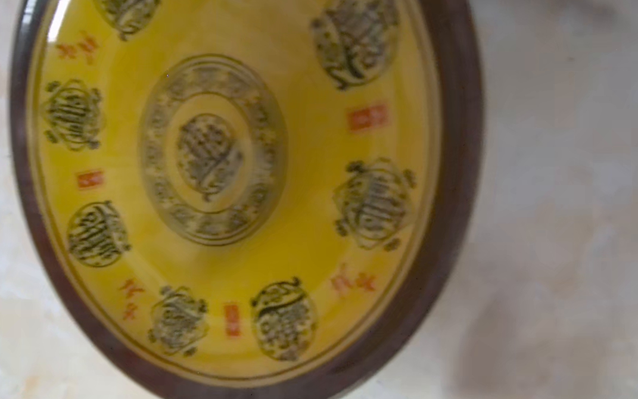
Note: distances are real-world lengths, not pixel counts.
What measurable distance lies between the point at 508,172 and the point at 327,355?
0.066 meters

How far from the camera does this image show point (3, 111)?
16.4 centimetres

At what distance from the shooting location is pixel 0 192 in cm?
16.8

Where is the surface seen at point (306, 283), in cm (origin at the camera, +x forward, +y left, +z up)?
(11.9, 0.4, -2.4)

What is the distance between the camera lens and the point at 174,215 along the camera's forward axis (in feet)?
0.433

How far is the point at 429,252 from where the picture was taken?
10.6 centimetres

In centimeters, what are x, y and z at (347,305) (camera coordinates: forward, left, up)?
(11.4, -0.8, -2.9)

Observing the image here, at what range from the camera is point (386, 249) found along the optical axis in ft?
0.362

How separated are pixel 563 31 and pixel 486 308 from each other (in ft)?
0.209

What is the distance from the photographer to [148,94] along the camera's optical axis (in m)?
0.131

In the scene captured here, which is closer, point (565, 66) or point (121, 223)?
point (565, 66)

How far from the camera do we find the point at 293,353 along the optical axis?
11.8 cm

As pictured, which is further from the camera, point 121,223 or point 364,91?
point 121,223

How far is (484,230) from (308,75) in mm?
61

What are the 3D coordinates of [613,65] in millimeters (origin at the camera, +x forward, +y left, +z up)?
(102, -64, 27)

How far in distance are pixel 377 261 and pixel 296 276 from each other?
0.025 m

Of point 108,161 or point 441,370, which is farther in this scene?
point 108,161

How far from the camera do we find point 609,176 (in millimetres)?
103

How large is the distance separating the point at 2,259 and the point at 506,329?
8.20 inches

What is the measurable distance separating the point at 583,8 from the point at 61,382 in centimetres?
22.0

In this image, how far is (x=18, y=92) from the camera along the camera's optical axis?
0.137 meters
